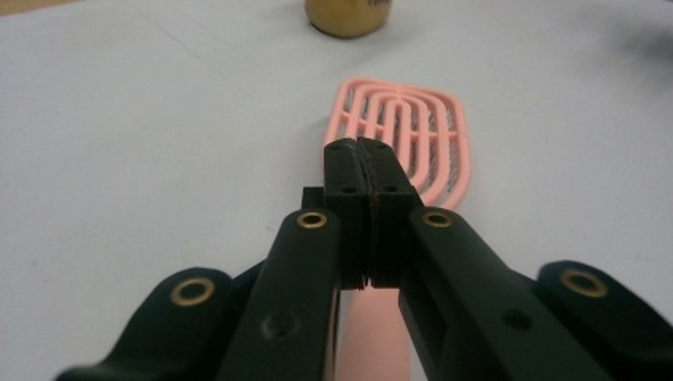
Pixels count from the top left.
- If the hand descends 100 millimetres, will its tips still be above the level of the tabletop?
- No
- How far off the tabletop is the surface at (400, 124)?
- 32 millimetres
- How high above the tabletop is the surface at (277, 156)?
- 0 millimetres
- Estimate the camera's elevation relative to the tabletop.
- 149 millimetres
